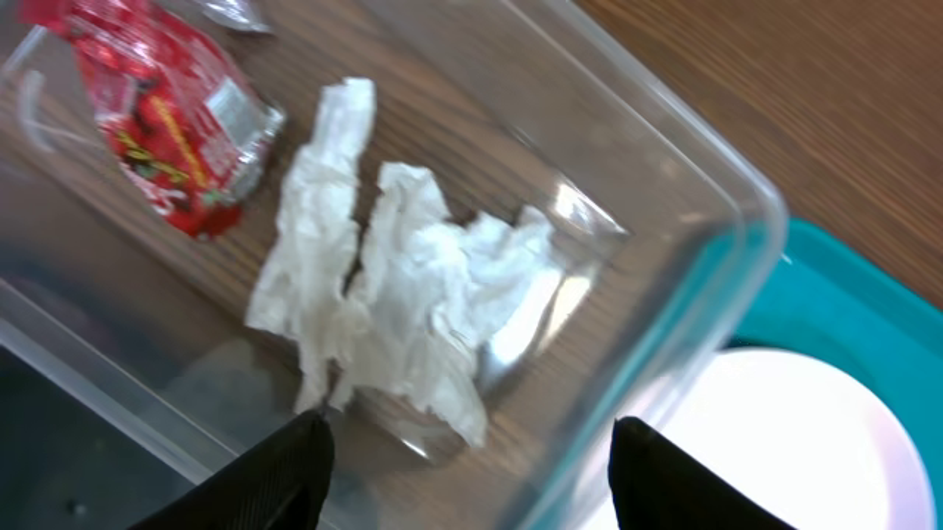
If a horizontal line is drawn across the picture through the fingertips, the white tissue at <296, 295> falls above it.
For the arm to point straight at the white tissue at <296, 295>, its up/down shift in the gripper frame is 3.2 cm down.
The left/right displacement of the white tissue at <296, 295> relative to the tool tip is 7.7 cm to the left.
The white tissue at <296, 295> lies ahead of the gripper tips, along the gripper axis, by 11.3 cm.
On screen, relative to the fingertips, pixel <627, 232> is higher.
